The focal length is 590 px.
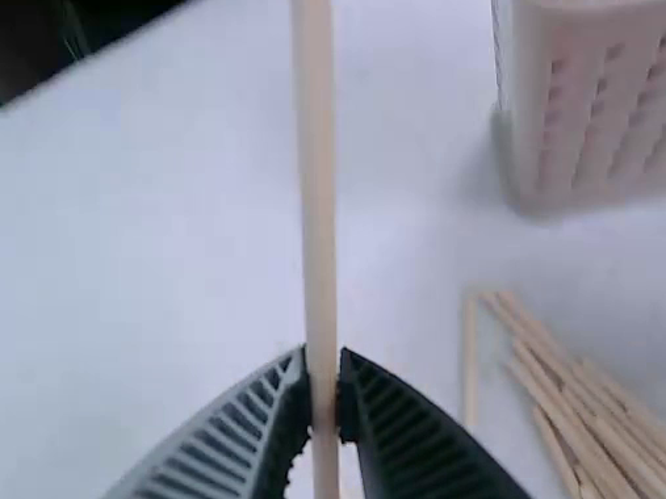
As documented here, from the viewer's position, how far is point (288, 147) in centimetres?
35.7

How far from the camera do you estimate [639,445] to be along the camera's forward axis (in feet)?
0.869

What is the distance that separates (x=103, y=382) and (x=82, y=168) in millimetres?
140

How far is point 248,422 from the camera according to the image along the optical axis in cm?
10.2

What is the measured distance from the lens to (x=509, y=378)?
289mm

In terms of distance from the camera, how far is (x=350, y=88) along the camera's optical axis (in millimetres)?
357

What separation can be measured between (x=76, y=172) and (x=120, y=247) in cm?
6.5

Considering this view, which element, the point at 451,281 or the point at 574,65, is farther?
the point at 451,281

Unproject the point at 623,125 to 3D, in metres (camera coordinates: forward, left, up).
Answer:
(0.231, -0.114, 0.049)

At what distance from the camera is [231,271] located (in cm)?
34.6

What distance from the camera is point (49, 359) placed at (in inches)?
14.22

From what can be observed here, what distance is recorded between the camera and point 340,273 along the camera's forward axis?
0.328m

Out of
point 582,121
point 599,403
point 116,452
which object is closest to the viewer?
point 582,121

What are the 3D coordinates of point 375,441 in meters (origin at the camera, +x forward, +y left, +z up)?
(0.103, -0.007, -0.034)

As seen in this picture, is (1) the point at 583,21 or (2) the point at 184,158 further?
(2) the point at 184,158

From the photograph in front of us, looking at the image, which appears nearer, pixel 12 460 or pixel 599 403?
pixel 599 403

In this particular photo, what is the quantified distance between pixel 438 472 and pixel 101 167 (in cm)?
35.0

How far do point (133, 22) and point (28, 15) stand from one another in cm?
70.2

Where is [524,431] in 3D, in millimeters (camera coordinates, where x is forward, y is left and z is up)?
(280, -92, -87)

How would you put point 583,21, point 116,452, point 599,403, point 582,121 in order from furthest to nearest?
1. point 116,452
2. point 599,403
3. point 582,121
4. point 583,21

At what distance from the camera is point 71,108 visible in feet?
1.341

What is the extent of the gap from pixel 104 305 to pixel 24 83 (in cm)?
100.3

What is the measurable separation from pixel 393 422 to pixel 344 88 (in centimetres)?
28.2
